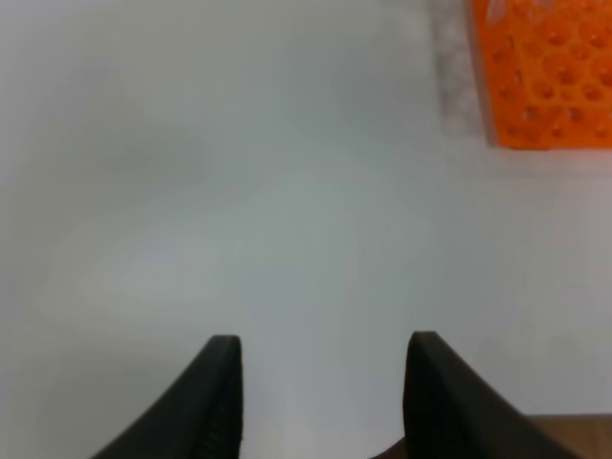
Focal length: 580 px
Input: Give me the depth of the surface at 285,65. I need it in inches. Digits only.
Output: 12.3
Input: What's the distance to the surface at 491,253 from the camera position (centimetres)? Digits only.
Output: 28.2
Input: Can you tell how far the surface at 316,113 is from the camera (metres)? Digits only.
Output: 0.302
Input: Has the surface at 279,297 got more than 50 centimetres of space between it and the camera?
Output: No.
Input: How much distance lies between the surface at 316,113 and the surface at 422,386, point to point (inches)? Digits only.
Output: 8.4
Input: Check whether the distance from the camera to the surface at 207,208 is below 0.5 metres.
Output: Yes.
